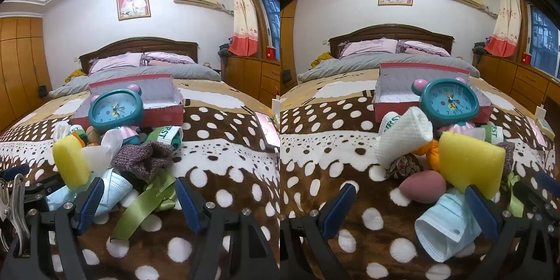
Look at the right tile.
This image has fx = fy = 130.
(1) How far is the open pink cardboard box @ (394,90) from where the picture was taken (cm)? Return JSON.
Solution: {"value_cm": 37.7}
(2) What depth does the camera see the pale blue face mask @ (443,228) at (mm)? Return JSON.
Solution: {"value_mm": 88}
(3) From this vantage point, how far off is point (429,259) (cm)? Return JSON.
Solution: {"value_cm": 9.1}
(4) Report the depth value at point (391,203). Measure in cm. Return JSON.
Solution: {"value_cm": 13.7}
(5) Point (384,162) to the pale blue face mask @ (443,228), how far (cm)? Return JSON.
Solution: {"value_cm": 11.2}
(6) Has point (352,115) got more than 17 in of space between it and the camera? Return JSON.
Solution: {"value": false}
